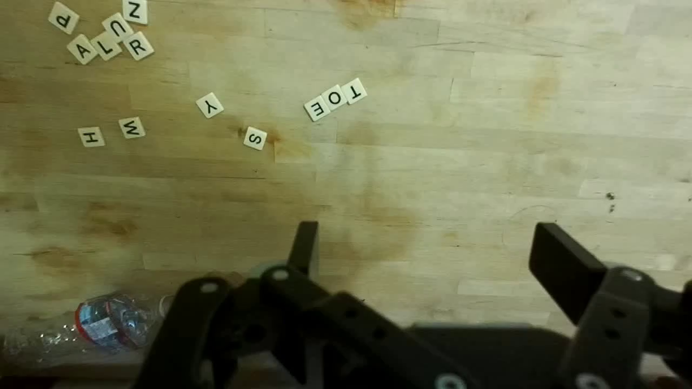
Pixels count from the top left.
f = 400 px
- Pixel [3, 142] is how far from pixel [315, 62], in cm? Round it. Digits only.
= 31
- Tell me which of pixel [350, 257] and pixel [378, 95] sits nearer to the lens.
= pixel [378, 95]
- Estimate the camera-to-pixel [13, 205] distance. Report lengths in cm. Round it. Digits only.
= 42
